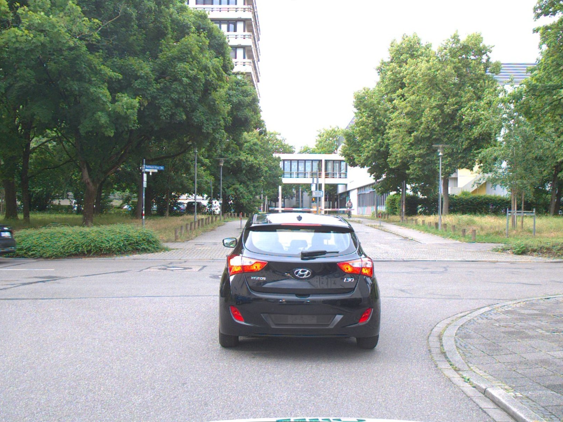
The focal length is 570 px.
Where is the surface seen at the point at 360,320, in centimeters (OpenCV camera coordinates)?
(81, 107, 579)

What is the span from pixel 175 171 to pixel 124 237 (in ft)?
93.3

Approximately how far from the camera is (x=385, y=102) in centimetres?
4386

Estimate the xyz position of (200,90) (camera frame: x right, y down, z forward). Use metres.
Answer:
(-3.39, -4.82, 23.95)

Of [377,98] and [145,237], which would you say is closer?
[145,237]

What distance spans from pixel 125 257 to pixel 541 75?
618 inches

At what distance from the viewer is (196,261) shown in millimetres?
17134

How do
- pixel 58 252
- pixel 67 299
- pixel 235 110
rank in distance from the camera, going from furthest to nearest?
pixel 235 110 → pixel 58 252 → pixel 67 299

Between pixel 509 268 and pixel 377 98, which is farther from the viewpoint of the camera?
pixel 377 98

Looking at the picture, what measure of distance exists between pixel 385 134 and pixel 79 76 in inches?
1034

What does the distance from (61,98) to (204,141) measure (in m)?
6.91

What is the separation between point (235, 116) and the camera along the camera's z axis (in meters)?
31.2

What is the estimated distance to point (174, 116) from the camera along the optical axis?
23280mm

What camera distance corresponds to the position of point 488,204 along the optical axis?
160 feet

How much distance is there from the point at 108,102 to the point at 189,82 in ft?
11.5

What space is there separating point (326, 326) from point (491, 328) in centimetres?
305

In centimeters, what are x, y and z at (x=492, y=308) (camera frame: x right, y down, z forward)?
(334, 146, 894)

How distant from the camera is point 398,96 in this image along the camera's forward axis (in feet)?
143

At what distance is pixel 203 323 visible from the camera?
7.70 meters

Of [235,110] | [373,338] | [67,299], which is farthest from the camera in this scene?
[235,110]

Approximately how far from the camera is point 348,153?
148 feet

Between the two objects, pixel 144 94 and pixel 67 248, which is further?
pixel 144 94

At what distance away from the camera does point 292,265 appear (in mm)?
5676
